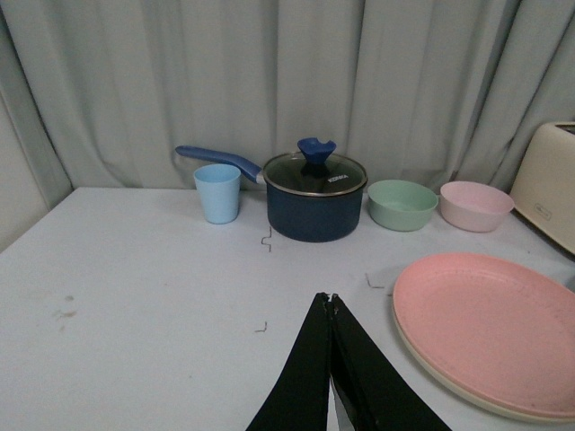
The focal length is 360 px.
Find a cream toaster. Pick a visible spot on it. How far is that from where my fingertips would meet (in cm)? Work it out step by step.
Where the fingertips would meet: at (318, 296), depth ≈ 10.2 cm
Cream toaster: at (542, 193), depth ≈ 58.4 cm
Ahead = object depth - fingertip depth = 58.4 - 10.2 = 48.2 cm
Right of the fingertips ≈ 41.0 cm
Down from the fingertips ≈ -6.6 cm
Straight-line distance = √(ahead² + right² + down²) = √(48.2² + 41.0² + (-6.6)²) = 63.6 cm
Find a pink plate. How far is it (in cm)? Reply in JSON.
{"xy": [486, 322], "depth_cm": 41.6}
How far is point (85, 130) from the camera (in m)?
0.626
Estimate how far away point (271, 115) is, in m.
0.614
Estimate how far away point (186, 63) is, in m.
0.560
